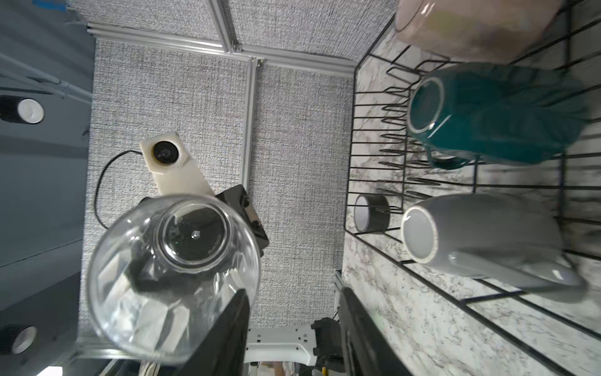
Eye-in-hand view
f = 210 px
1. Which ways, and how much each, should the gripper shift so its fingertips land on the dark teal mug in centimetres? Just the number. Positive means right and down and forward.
+15.8, -5.9, +11.6
